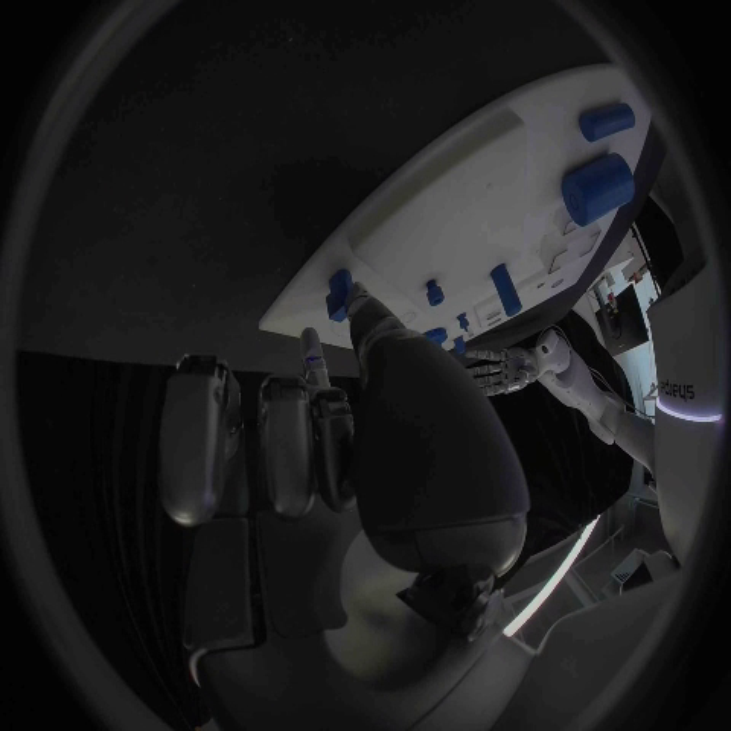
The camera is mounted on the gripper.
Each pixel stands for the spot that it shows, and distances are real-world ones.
The distance separating the point at (398, 261) and the point at (287, 270) is roughly 7.9 centimetres.
In this photo, of the point at (203, 191) and the point at (317, 230), the one closer to the camera is the point at (203, 191).
Of the point at (416, 255) and the point at (220, 171), the more remote from the camera is the point at (416, 255).
A straight line from the point at (317, 230) to the point at (416, 255) would be 6.6 centimetres long.
